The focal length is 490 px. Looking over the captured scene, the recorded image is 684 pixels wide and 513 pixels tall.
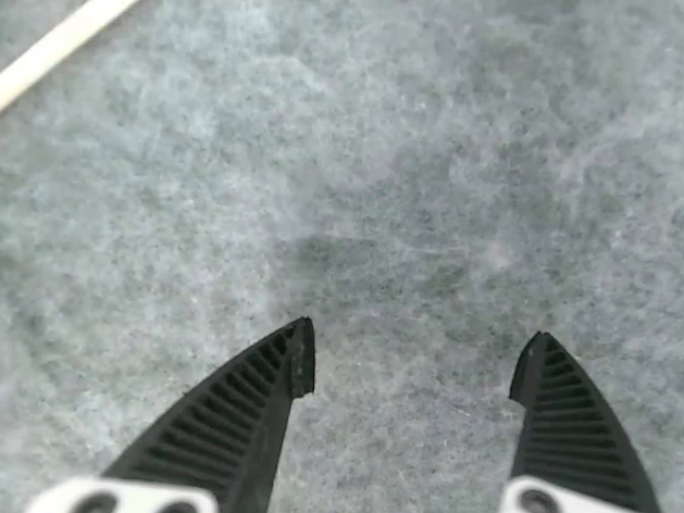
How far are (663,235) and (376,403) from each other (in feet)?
0.275

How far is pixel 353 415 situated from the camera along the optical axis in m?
0.130

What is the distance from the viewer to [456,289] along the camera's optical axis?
4.88 inches

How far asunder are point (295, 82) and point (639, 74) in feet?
0.266

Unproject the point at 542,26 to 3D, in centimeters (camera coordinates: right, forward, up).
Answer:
(4.6, 11.3, 5.3)

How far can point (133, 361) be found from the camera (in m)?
0.129

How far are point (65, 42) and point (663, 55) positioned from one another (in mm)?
139

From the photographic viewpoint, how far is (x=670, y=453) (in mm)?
129

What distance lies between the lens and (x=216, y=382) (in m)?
0.095

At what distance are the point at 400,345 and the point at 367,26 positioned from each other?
78mm

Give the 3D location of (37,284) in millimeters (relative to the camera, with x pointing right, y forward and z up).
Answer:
(-77, 127, -7)

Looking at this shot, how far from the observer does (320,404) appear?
130mm

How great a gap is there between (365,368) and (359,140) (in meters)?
0.058

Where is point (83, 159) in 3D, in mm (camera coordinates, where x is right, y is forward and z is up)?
(-63, 121, 24)

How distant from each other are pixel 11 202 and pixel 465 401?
4.96 inches

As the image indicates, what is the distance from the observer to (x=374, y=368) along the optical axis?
0.420 ft

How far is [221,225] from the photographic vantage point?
123 millimetres

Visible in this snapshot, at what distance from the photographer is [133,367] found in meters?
0.130
